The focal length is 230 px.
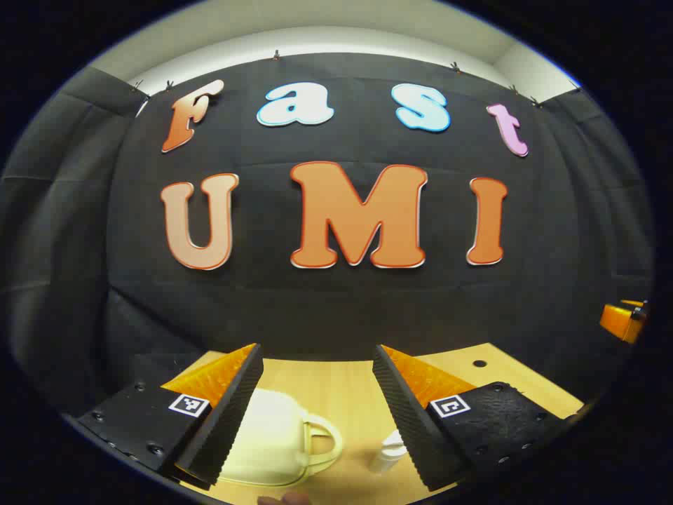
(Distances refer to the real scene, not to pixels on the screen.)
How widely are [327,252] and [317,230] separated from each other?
7.1 cm

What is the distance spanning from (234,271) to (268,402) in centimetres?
41.9

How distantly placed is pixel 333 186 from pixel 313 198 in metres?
0.065

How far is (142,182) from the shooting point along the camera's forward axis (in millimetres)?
551

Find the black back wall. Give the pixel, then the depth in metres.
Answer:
(320, 301), 0.620 metres

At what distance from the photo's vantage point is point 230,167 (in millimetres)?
554

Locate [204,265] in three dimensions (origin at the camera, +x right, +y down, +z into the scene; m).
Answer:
(-0.394, 0.043, 0.586)

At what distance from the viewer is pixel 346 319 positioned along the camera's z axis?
629 millimetres

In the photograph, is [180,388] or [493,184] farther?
[493,184]

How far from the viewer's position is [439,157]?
54.6 centimetres

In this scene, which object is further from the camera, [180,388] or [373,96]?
[373,96]

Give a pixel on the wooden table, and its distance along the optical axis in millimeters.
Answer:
(327, 386), 481 millimeters

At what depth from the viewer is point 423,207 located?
1.870 ft

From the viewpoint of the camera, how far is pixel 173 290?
0.604m

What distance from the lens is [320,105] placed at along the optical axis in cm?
52.6

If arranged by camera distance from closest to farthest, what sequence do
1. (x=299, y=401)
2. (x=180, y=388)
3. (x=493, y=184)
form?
(x=180, y=388) → (x=299, y=401) → (x=493, y=184)

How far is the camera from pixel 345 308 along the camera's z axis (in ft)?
2.046

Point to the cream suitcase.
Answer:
(274, 438)

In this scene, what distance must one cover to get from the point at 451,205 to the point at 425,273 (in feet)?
0.754

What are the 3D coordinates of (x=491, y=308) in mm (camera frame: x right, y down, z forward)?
(533, 210, 613)
